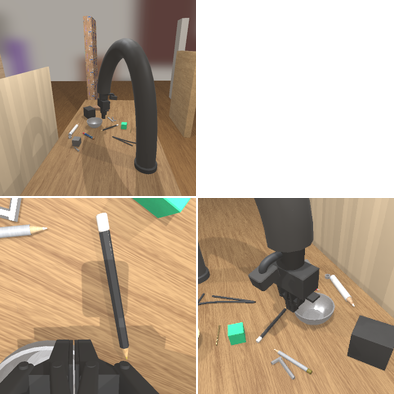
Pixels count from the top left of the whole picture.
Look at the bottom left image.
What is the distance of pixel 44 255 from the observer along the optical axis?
0.509 ft

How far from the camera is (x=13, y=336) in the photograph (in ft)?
0.550

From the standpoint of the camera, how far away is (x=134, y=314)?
0.602 ft

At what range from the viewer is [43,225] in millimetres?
149

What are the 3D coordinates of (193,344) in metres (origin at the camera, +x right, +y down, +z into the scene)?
(0.092, 0.047, 0.203)

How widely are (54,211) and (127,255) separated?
0.069m

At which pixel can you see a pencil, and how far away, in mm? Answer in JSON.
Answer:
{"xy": [113, 280], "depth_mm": 163}

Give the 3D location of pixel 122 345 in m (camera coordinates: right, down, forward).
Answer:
(0.022, 0.045, 0.181)

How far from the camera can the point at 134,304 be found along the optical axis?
0.595ft

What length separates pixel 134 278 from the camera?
6.87 inches

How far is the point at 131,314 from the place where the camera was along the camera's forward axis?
0.183 metres

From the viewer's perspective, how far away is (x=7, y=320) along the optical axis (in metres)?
0.163
